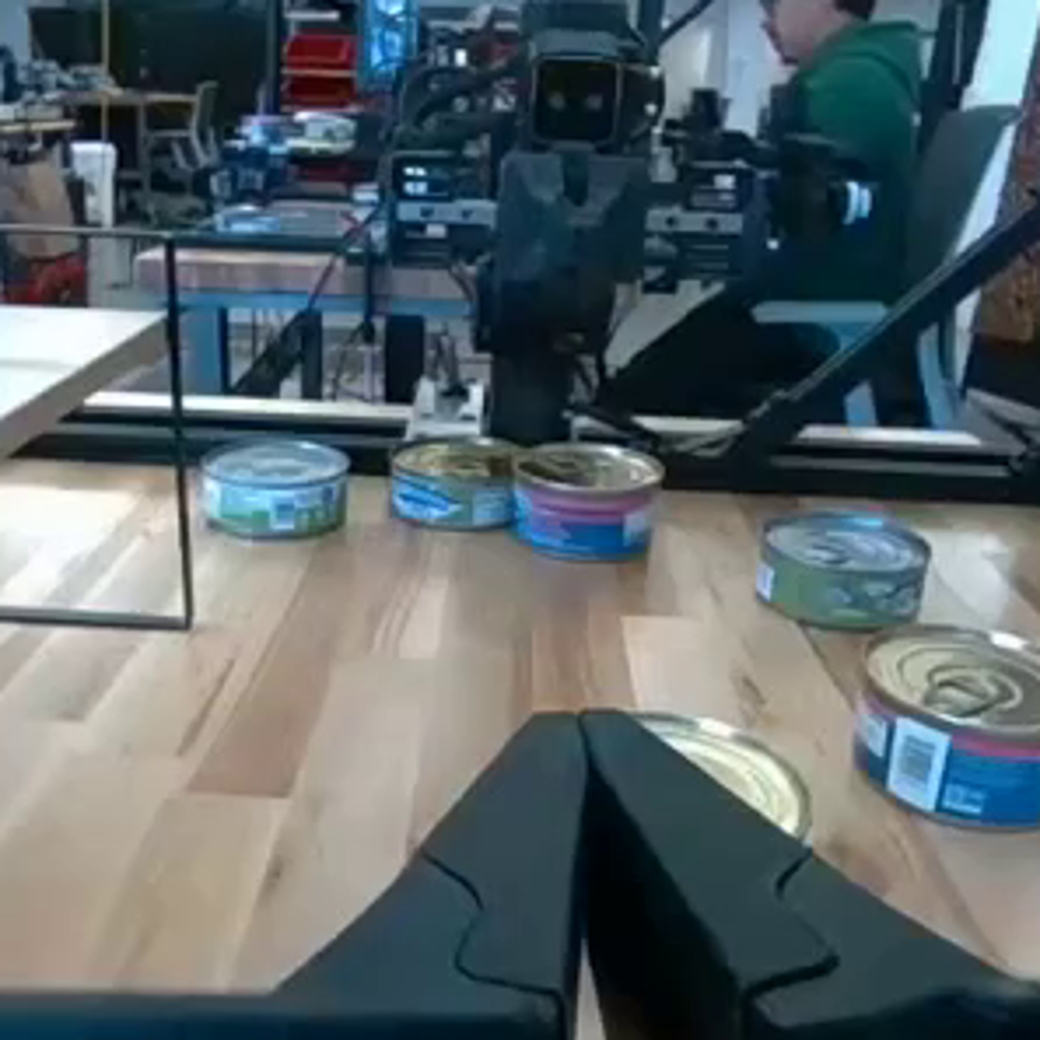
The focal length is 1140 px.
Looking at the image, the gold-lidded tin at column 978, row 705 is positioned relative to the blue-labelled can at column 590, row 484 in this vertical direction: down.
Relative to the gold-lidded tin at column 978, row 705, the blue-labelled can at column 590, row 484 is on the left in the image.
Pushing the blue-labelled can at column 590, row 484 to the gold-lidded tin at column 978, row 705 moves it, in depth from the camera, closer
